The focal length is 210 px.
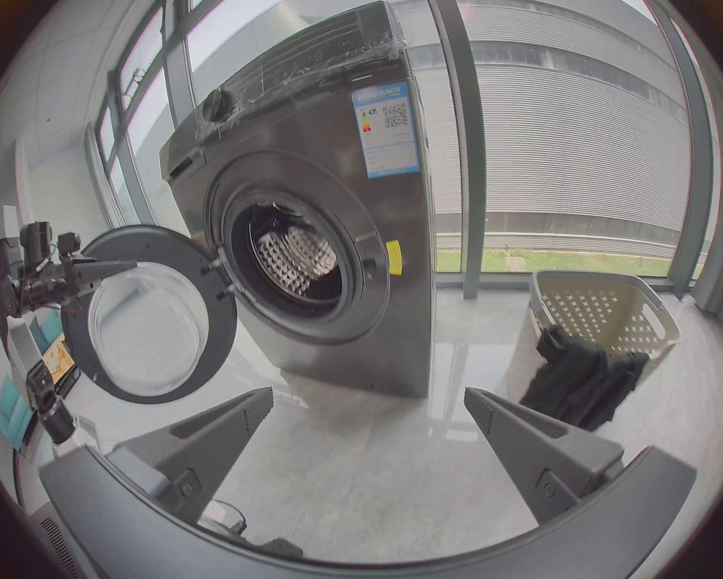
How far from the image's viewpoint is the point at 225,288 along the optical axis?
1.541 ft

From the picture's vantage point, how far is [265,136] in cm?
24.6

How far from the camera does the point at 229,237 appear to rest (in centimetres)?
40.8

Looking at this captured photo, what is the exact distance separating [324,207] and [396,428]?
1.925ft

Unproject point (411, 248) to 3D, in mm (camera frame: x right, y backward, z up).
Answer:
(74, -292, 59)

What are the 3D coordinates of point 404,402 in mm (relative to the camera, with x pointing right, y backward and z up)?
(130, -576, -346)

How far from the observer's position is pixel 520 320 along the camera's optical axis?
2.321 feet

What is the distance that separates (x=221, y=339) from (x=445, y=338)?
2.440 ft

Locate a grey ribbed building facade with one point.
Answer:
(585,142)

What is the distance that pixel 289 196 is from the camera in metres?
0.307

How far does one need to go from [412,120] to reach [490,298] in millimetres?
890

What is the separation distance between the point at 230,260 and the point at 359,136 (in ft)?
1.371

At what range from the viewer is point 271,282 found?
0.546 metres

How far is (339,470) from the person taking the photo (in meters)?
0.440

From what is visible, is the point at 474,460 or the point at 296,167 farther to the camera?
the point at 474,460

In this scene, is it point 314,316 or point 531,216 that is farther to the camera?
point 531,216

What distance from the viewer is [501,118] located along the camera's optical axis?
1.719 ft

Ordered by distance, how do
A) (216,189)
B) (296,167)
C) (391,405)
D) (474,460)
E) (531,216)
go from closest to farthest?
1. (296,167)
2. (216,189)
3. (474,460)
4. (391,405)
5. (531,216)
